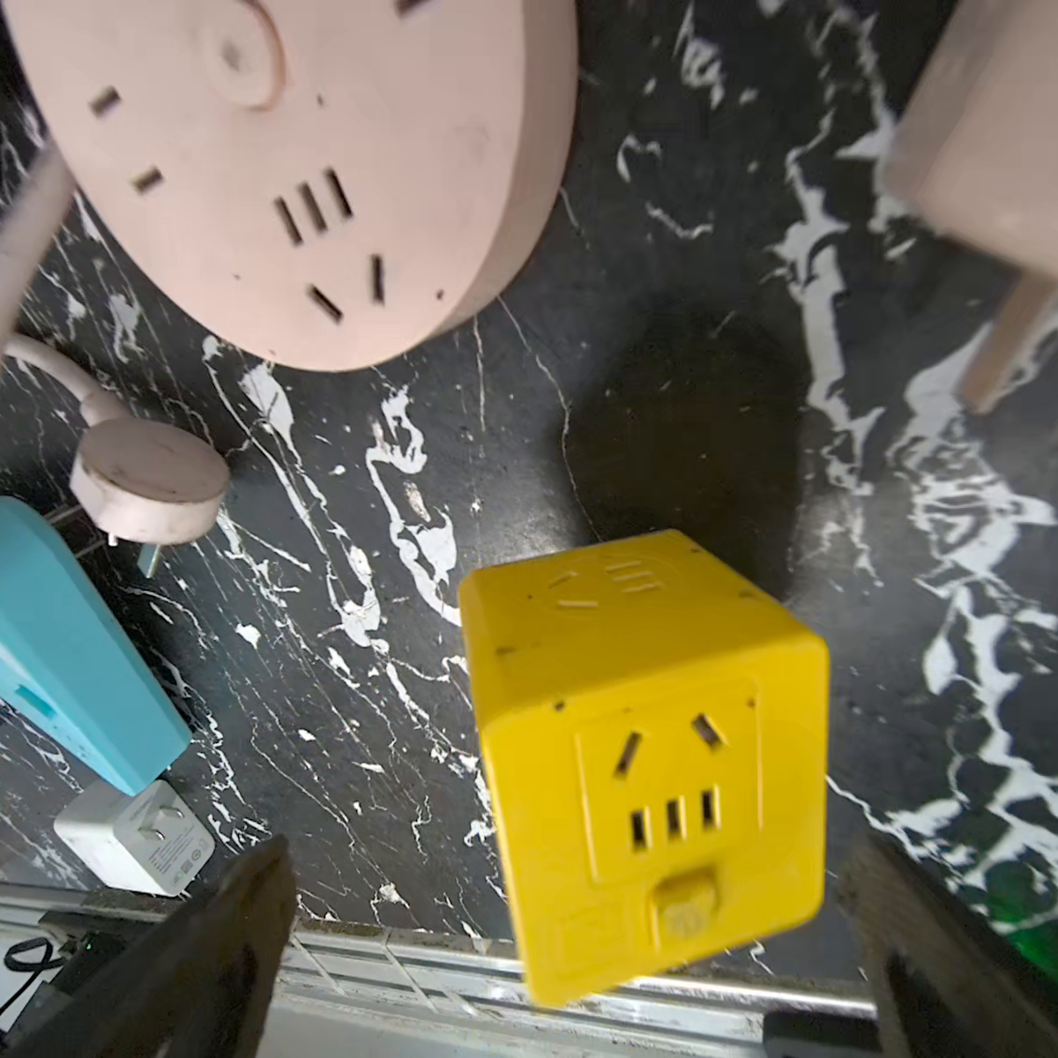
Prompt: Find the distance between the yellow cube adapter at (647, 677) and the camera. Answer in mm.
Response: The depth is 92 millimetres.

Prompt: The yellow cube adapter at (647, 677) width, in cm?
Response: Best guess: 5.7 centimetres.

